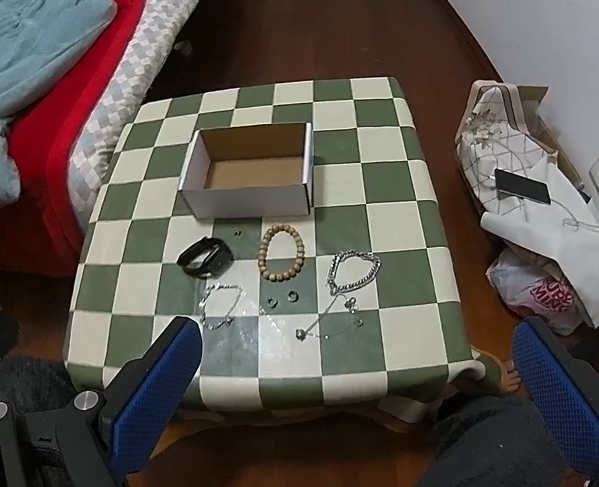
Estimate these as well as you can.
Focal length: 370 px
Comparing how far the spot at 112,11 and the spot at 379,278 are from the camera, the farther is the spot at 112,11.
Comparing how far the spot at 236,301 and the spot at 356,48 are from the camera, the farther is the spot at 356,48.
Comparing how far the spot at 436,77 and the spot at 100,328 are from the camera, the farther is the spot at 436,77.
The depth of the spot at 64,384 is 42.7 cm.
